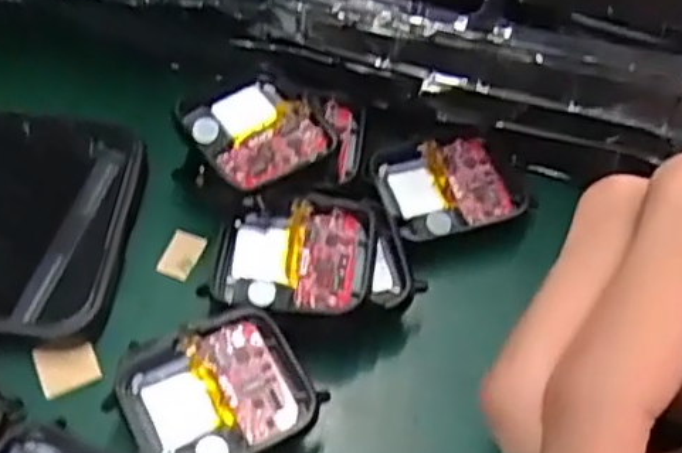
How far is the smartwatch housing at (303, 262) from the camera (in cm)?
23.5
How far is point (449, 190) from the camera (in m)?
0.257
